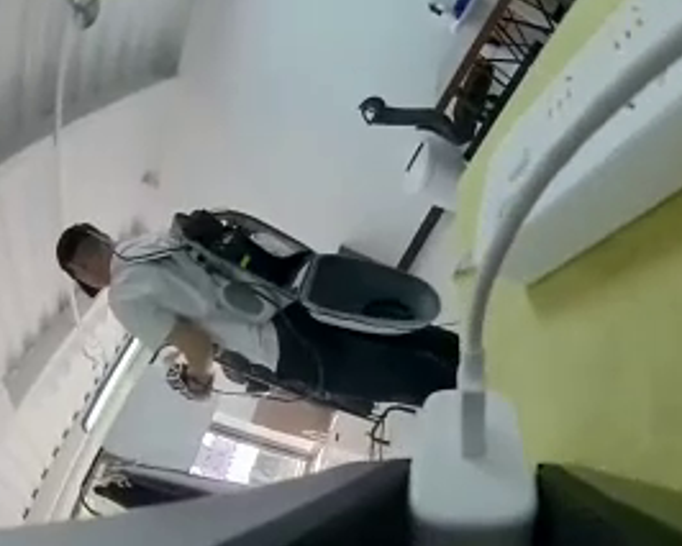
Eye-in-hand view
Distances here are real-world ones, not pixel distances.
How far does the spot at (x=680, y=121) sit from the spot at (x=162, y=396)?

2.32 m

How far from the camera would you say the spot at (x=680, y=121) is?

0.07 m

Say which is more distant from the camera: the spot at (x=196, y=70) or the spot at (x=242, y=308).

the spot at (x=196, y=70)

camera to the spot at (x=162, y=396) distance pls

2.04 m

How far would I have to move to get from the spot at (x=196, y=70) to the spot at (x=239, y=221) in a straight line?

2.69 m

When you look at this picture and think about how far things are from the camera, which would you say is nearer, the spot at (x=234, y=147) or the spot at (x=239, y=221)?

the spot at (x=239, y=221)

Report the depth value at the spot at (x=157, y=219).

4.34 m

